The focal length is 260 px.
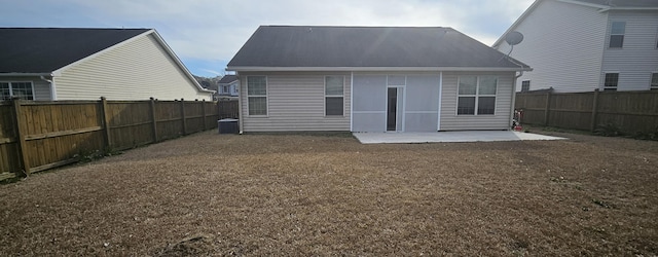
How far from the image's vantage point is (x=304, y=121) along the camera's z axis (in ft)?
36.6

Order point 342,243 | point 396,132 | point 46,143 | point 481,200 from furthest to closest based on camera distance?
point 396,132 → point 46,143 → point 481,200 → point 342,243

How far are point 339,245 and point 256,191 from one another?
6.33 feet

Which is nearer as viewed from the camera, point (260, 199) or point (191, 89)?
point (260, 199)

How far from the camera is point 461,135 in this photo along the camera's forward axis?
10.2 metres

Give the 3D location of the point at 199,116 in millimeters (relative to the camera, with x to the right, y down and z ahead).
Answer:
(-6291, -576, 12859)

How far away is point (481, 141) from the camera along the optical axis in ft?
28.9

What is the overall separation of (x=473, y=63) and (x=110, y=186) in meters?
12.1

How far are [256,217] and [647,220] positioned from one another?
4664 mm

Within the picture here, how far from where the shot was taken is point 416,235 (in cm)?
278

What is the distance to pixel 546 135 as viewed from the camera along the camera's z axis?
33.6 ft

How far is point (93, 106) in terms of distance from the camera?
6863 millimetres

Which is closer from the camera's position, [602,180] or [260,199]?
[260,199]

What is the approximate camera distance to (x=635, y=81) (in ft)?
47.3

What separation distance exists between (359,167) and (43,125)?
667 cm

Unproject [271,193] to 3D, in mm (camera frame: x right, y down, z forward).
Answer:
(-867, 992, 4008)

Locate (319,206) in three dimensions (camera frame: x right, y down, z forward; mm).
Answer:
(-131, 1042, 3539)

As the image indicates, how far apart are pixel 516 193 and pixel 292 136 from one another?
24.5 feet

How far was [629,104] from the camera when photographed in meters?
9.65

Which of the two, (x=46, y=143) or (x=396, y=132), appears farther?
(x=396, y=132)

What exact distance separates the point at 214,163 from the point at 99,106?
13.1ft

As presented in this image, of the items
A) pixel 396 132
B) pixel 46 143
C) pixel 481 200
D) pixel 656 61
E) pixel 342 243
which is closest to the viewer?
pixel 342 243

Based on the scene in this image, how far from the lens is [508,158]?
20.6ft
